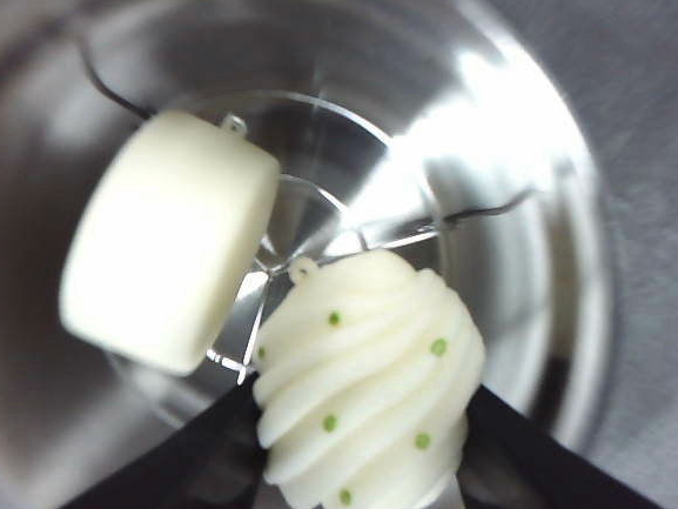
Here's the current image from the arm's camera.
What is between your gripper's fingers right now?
A twisted, ridged white bun-like item with green dots is between my black fingers.
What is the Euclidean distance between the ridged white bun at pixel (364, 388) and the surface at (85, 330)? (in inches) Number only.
2.7
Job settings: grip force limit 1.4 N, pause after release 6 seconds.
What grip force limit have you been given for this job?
My grip force limit for this job is 1.4 N.
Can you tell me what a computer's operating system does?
It manages the computer's hardware and lets other programs run on it.
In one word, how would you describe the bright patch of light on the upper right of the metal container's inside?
Glare
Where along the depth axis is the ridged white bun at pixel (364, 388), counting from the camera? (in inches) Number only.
3.7
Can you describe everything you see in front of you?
I'm looking down into a shiny round metal container with a wire rack inside, standing on a grey surface. A smooth, pale, bun-like block is on the left, and a swirled white bun-like item with green dots is between my black gripper fingers. Both pale items have a small loop attached.
